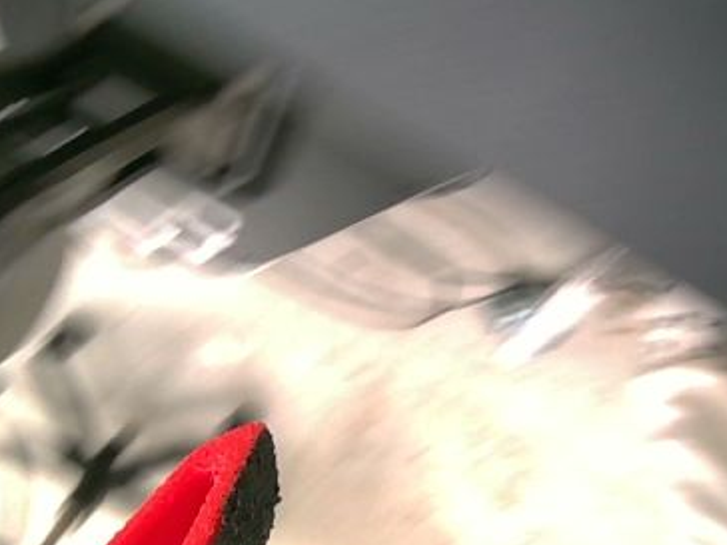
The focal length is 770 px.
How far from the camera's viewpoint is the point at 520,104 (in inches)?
5.01

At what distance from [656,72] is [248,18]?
0.225ft

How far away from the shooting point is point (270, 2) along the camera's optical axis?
131mm

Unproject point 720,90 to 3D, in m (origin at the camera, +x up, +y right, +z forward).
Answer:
(0.029, 0.056, 0.114)

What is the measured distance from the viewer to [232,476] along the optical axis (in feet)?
0.282

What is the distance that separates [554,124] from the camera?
0.418 feet

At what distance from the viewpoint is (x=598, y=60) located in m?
0.118

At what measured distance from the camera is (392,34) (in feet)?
0.417

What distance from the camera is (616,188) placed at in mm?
131

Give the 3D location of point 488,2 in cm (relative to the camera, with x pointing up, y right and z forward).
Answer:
(4.2, 2.0, 11.8)

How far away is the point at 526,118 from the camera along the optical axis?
12.8 centimetres

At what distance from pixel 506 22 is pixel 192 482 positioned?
81 mm

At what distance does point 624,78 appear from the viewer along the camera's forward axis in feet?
0.388

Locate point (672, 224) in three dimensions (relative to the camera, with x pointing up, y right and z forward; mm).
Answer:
(9, 55, 132)

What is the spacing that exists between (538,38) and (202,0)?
0.189ft

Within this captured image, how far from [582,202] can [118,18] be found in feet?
0.308
